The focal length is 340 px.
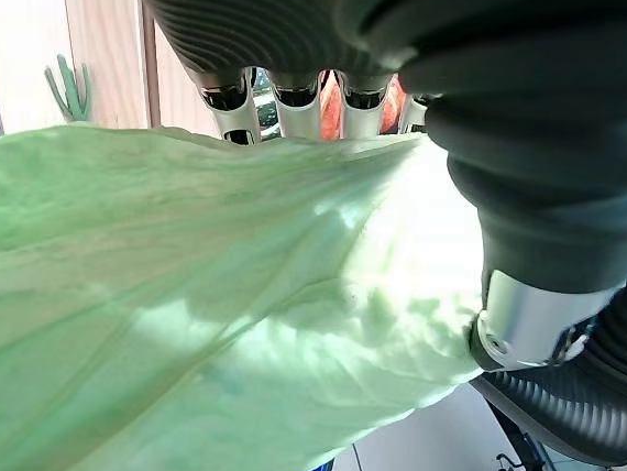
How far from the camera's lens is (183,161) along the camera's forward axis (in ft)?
0.432

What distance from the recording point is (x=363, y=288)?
0.110 meters

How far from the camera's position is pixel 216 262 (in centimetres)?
11.6

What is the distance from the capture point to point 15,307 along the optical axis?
0.107 metres

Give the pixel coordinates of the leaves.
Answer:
(246, 300)

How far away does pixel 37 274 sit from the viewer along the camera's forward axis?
113 mm

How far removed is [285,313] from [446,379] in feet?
0.173

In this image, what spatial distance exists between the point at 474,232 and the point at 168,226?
0.102 metres

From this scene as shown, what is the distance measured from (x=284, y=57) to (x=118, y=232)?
8.3cm

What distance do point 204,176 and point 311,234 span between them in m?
0.044

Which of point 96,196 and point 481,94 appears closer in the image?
point 481,94

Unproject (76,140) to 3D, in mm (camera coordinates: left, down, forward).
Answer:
(89, -35, 137)

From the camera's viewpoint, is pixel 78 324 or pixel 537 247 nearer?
pixel 537 247

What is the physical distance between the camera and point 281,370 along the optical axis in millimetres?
93

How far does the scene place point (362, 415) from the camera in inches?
4.19

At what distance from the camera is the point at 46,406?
94mm

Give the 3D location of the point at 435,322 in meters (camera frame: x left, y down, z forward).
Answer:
(-0.035, 0.025, 0.095)

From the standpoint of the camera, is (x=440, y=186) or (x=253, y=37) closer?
(x=253, y=37)
